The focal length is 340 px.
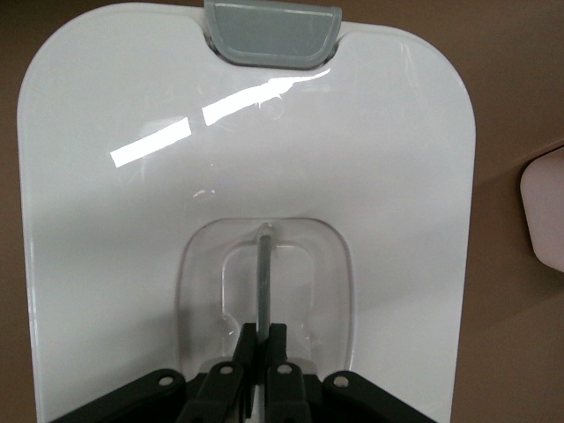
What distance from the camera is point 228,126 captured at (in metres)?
0.163

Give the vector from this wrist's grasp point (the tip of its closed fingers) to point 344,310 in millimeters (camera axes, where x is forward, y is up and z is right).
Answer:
(23, 10, 43)

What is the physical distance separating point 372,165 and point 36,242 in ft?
0.540

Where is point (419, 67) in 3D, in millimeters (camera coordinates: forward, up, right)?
(175, 76, 70)

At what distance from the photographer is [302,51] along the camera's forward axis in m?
0.162

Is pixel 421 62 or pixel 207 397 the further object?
pixel 421 62

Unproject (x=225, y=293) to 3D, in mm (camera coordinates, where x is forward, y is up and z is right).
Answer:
(181, -42, -32)

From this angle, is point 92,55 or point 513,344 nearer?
point 92,55

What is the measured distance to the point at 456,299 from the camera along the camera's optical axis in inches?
7.53

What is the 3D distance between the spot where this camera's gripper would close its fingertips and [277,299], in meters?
0.028

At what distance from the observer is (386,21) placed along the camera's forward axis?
469 millimetres

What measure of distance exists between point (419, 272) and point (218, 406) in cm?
13.5

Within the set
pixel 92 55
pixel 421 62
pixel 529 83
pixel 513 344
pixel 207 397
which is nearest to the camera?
pixel 207 397

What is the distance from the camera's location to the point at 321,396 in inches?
4.32

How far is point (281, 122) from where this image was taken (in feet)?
0.547

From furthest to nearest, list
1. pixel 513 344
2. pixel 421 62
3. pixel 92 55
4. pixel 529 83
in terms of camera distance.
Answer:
pixel 513 344 → pixel 529 83 → pixel 421 62 → pixel 92 55

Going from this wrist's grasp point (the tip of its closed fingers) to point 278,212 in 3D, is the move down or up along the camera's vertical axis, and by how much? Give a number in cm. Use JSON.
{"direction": "up", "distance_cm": 6.4}

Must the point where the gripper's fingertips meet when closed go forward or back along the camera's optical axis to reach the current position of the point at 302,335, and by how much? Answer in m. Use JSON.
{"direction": "forward", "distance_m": 0.025}

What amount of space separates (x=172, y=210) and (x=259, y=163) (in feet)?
0.158

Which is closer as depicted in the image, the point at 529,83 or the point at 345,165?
the point at 345,165

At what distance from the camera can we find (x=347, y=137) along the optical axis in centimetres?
17.2

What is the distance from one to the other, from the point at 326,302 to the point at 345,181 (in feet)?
0.220

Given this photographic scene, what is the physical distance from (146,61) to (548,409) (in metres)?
0.872

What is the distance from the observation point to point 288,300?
18.7cm

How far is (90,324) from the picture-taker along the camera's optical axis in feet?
0.537

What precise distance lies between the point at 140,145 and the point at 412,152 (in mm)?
136

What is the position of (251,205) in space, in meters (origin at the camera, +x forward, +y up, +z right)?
(0.174, 0.005, -0.017)
